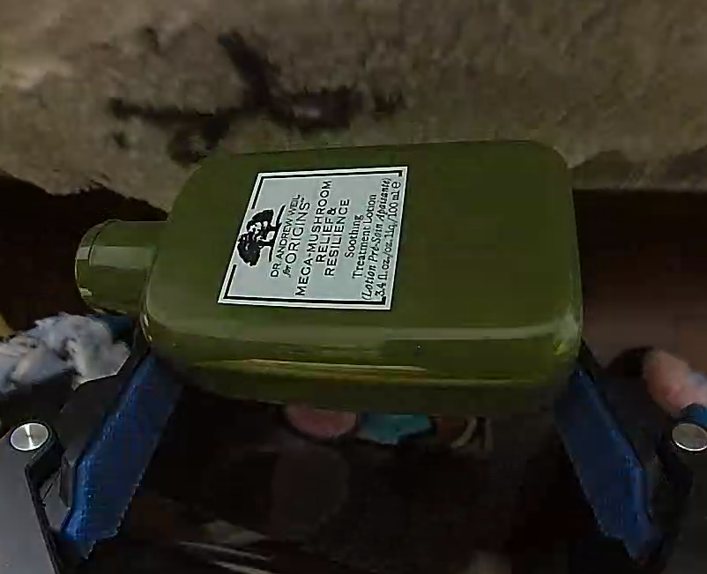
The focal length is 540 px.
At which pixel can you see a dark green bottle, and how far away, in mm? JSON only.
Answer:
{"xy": [383, 279], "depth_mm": 88}

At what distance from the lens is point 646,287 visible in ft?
1.351

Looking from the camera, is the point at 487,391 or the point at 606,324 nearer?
the point at 487,391

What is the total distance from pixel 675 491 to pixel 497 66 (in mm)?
97

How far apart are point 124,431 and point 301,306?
3.9 centimetres

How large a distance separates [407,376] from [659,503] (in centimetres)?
4.6

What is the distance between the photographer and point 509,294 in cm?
8.3

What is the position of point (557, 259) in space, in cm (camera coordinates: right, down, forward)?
(3.3, -0.4, 8.3)

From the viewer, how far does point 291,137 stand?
16.4 cm

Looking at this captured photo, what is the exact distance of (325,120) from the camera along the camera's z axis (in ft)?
0.492

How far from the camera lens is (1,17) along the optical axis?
114mm

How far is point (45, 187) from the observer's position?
0.250 metres

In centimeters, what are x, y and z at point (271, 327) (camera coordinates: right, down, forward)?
(-1.3, 0.7, 8.9)

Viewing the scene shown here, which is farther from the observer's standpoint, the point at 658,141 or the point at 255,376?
the point at 658,141

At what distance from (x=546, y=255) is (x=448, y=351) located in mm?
22

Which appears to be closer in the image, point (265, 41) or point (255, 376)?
point (255, 376)

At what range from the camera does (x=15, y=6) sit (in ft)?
0.360

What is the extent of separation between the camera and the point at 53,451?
75 mm
